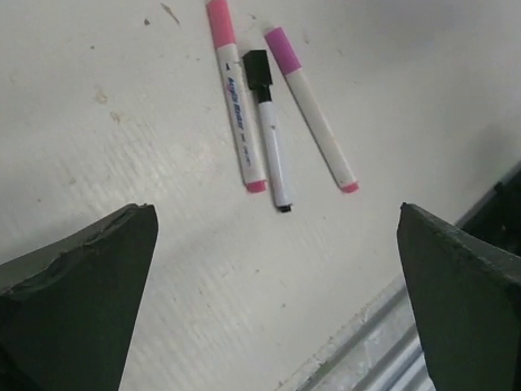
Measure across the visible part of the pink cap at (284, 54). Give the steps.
Actual span ~ 3.0 cm
Endpoints: (272, 30), (293, 71)
Span in the image = sqrt((293 - 272)**2 + (71 - 30)**2) = 46 px
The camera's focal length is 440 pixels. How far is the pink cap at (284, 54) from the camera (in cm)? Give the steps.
Distance = focal length * actual span / span in the image = 440 * 3.0 / 46 = 28.7 cm
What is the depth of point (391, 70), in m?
0.347
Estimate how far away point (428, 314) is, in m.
0.118
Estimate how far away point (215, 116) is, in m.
0.269
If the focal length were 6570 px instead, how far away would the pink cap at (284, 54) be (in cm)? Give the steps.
Distance = focal length * actual span / span in the image = 6570 * 3.0 / 46 = 428.5 cm
